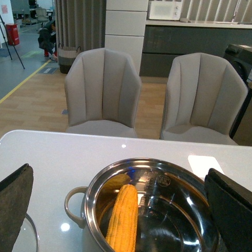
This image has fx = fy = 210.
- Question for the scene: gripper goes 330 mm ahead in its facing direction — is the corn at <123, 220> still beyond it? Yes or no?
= No.
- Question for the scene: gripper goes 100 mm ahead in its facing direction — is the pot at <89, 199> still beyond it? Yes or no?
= Yes.
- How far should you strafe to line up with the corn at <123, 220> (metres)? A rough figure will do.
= 0.03 to the right
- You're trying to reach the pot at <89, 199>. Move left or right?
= left
